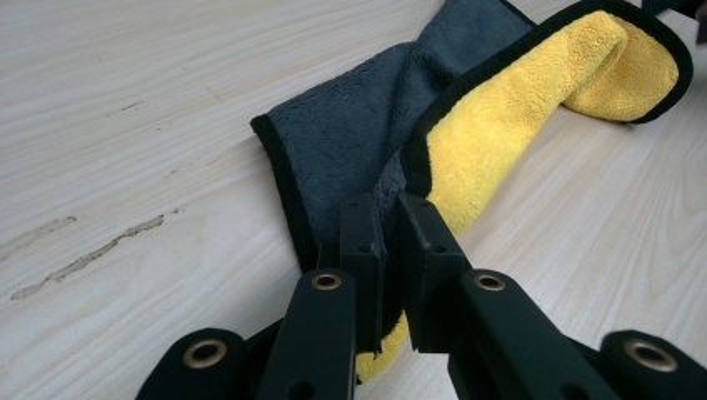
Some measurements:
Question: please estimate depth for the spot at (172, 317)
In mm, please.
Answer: about 146 mm

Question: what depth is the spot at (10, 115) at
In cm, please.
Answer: about 19 cm

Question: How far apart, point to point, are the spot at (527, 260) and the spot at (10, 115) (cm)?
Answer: about 29 cm

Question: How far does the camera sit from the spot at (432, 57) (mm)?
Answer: about 270 mm

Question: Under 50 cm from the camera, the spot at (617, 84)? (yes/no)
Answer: yes

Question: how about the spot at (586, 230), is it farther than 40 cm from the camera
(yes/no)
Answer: no

